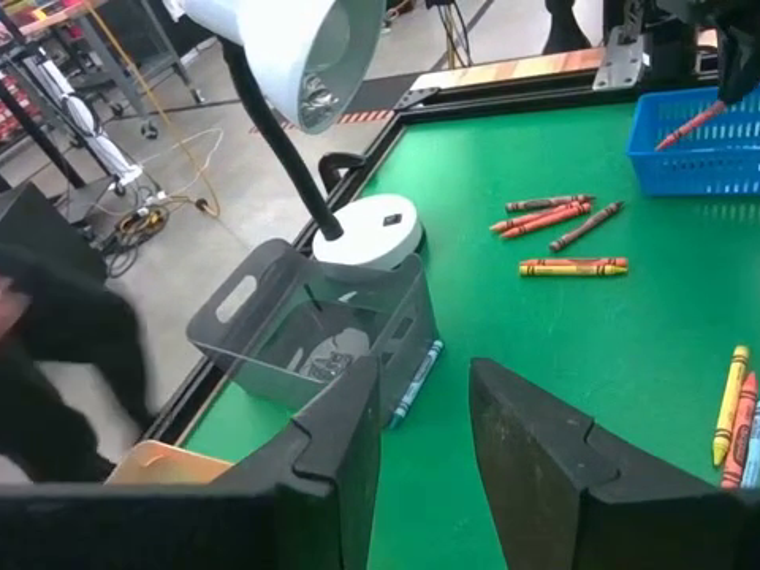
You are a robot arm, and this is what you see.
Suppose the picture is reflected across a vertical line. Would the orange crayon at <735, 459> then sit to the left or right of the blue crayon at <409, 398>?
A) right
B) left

B

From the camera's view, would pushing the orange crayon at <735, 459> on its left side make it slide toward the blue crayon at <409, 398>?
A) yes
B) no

B

